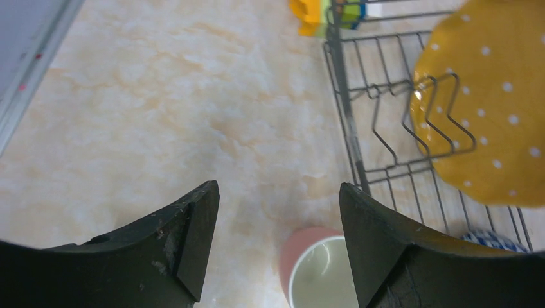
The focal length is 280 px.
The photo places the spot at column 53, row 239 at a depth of 10.9 inches.
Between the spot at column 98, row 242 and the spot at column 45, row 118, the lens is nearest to the spot at column 98, row 242.
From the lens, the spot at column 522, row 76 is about 9.2 inches away.
